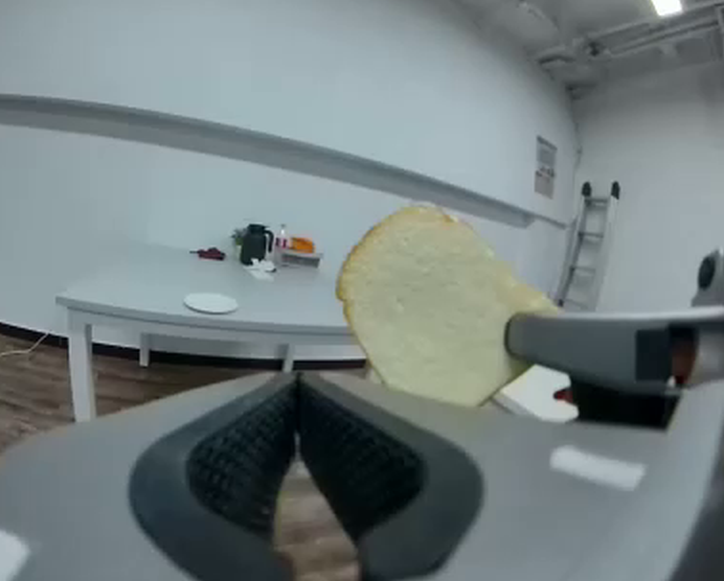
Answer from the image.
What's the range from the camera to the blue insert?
I don't see any blue insert in this image.
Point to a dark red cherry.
This image doesn't seem to have a dark red cherry in it.
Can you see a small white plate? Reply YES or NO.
YES
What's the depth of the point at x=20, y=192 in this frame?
80.6 centimeters
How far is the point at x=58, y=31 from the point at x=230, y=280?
168.2 centimeters
